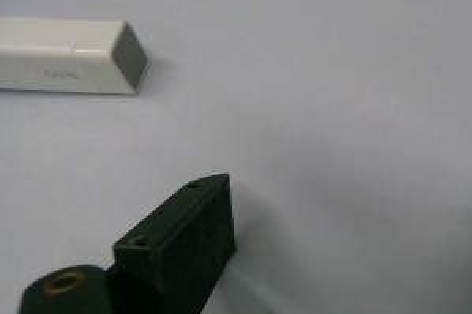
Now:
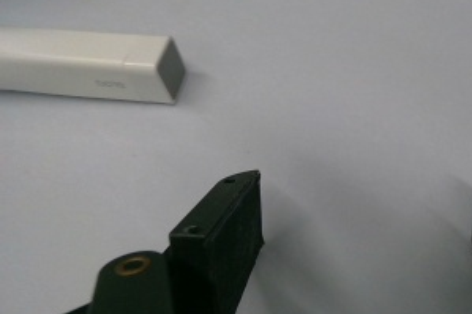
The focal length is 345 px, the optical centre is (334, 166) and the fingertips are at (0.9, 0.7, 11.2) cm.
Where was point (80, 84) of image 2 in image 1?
[28, 75]
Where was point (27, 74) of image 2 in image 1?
out of view
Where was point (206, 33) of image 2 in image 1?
[168, 18]
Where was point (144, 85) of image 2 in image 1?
[99, 75]
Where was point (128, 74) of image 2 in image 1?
[80, 63]
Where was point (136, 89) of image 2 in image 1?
[91, 79]
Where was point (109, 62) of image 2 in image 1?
[57, 50]
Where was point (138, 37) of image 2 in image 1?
[88, 22]
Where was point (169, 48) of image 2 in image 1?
[125, 33]
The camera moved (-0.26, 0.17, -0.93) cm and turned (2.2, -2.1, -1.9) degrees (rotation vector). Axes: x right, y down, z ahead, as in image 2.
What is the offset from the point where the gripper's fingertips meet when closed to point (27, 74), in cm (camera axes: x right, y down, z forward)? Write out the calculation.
Same point in image 1: out of view, so can't triangulate
Depth ≈ 12.7 cm
Right of the camera = (x - centre x) · depth / focal length = (27 - 334) · 12.7 / 345 = -11.3 cm
Down from the camera = (y - centre y) · depth / focal length = (74 - 166) · 12.7 / 345 = -3.4 cm
Offset = (right, down, depth) - fingertips = (-11.3, -3.4, 12.7) - (0.9, 0.7, 11.2) = (-12.2, -4.1, 1.5) cm
Would the fingertips close on that exact spot? no
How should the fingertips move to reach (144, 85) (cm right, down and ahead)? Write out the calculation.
Same point in image 1: (99, 75)
Lens distortion: small
With the camera's turn undone = (99, 75) rotated by (-2.2, 2.1, 1.9) degrees = (122, 84)
Disparity in x = 122 - 144 = -22 px
Pixels from centre = 122 - 334 = -212 px
Depth = (focal length · move right - pixels from centre · move ahead) / disparity = (345 · (-0.26) - (-212) · (-0.93)) / (-22) = (-89.7 - 197.16) / (-22) = -286.86 / (-22) = 13.0 cm
Right of the camera = (x - centre x) · depth / focal length = (144 - 334) · 13.0 / 345 = -7.2 cm
Down from the camera = (y - centre y) · depth / focal length = (85 - 166) · 13.0 / 345 = -3.1 cm
Offset = (right, down, depth) - fingertips = (-7.2, -3.1, 13.0) - (0.9, 0.7, 11.2) = (-8.1, -3.8, 1.8) cm
Would the fingertips close on that exact spot? no
